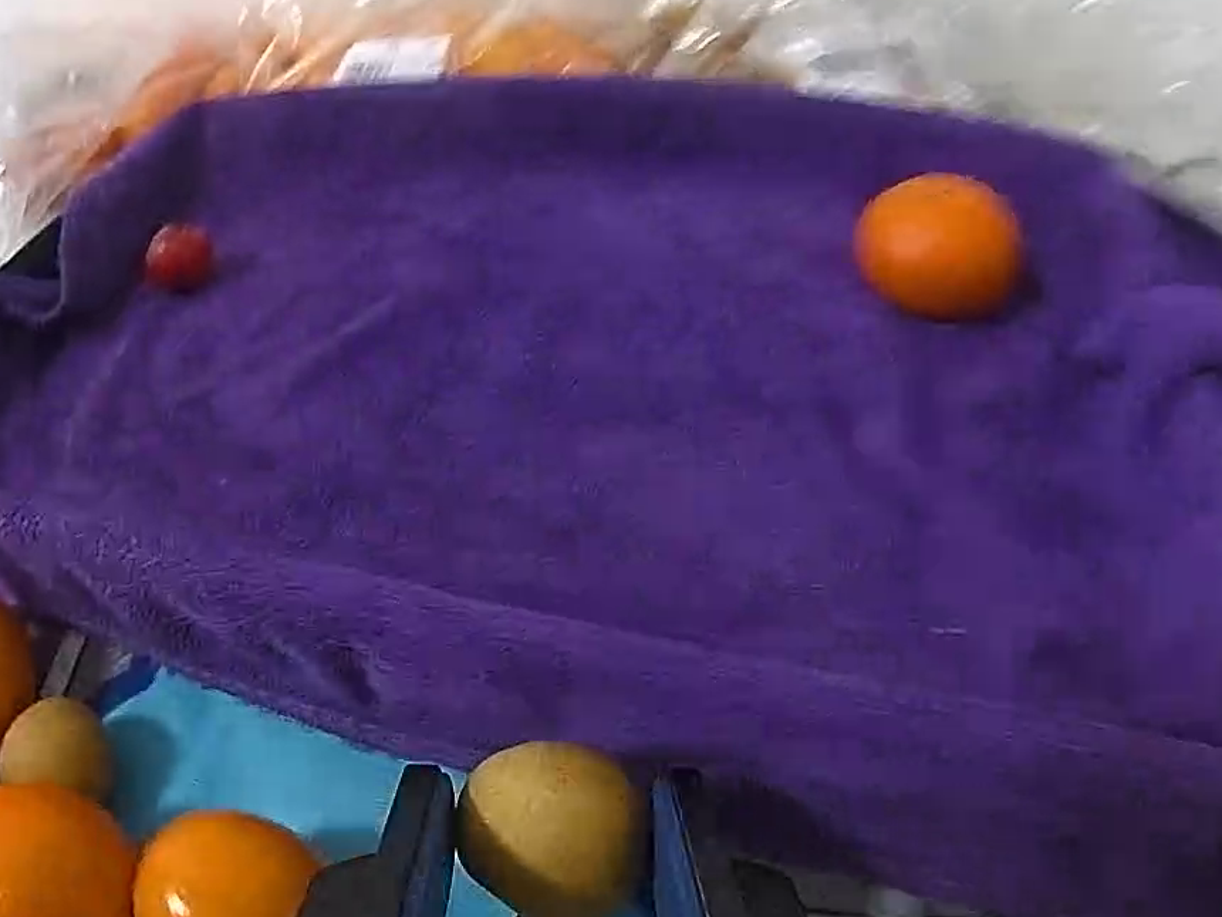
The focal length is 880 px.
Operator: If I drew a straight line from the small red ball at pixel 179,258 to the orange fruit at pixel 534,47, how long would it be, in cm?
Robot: 15.6 centimetres
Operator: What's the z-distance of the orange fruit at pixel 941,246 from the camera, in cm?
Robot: 18.5 centimetres
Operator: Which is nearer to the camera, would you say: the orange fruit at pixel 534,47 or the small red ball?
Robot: the small red ball
